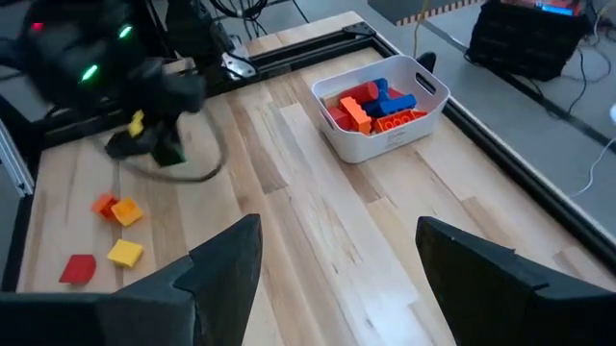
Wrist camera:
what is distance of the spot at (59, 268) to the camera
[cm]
44.4
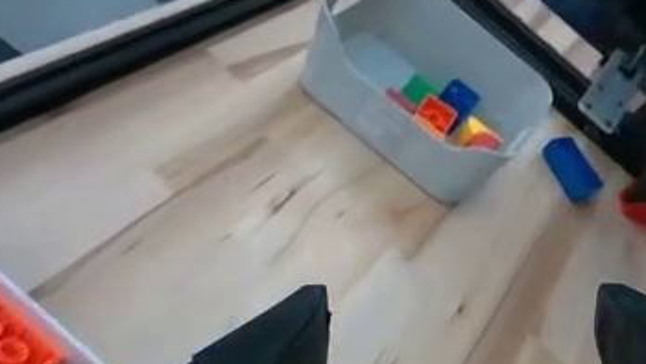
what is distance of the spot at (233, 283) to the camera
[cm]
39.8
